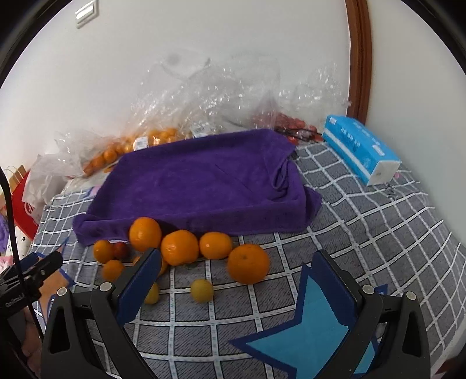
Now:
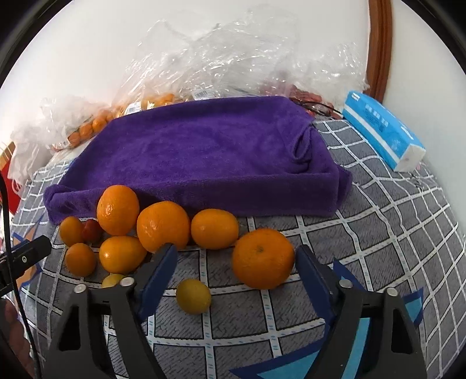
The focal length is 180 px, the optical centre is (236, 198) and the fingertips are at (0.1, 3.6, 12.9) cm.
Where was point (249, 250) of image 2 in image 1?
[237, 259]
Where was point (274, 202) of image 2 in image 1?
[256, 224]
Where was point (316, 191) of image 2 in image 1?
[288, 214]
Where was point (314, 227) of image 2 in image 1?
[287, 240]
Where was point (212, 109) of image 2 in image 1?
[209, 144]
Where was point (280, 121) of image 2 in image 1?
[265, 153]
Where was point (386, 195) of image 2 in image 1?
[354, 209]
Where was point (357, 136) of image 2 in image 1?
[333, 158]
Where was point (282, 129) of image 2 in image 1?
[266, 161]
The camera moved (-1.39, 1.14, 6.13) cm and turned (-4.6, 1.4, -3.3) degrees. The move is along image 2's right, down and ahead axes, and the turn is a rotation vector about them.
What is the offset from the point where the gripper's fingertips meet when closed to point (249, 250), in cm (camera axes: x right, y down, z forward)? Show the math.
In image 1: (237, 259)
Lens distortion: small
Corrected for the turn = (237, 259) rotated by (4.6, -1.4, 3.3) degrees = (230, 243)
Disparity in x = 230 - 249 = -19 px
Pixels from centre = 230 - 236 = -6 px
Depth = (focal length * move right - pixels from centre * move ahead) / disparity = (180 * (-1.39) - (-6) * 6.13) / (-19) = (-250.2 - (-36.78)) / (-19) = -213.42 / (-19) = 11.2 cm
Right of the camera ~ 0.9 cm
Down from the camera ~ 3.4 cm
Offset = (right, down, depth) - fingertips = (0.9, 3.4, 11.2) - (0.1, 3.6, 12.9) = (0.8, -0.2, -1.7) cm
Between the fingers? yes
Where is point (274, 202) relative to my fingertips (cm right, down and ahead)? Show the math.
In image 1: (256, 224)
Lens distortion: small
Corrected for the turn = (256, 224) rotated by (4.6, -1.4, 3.3) degrees = (250, 210)
Disparity in x = 250 - 274 = -24 px
Pixels from centre = 250 - 236 = 14 px
Depth = (focal length * move right - pixels from centre * move ahead) / disparity = (180 * (-1.39) - 14 * 6.13) / (-24) = (-250.2 - 85.82) / (-24) = -336.02 / (-24) = 14.0 cm
Right of the camera = (x - centre x) * depth / focal length = (274 - 236) * 14.0 / 180 = 3.0 cm
Down from the camera = (y - centre y) * depth / focal length = (202 - 198) * 14.0 / 180 = 0.3 cm
Offset = (right, down, depth) - fingertips = (3.0, 0.3, 14.0) - (0.1, 3.6, 12.9) = (2.9, -3.3, 1.1) cm
Between the fingers? no
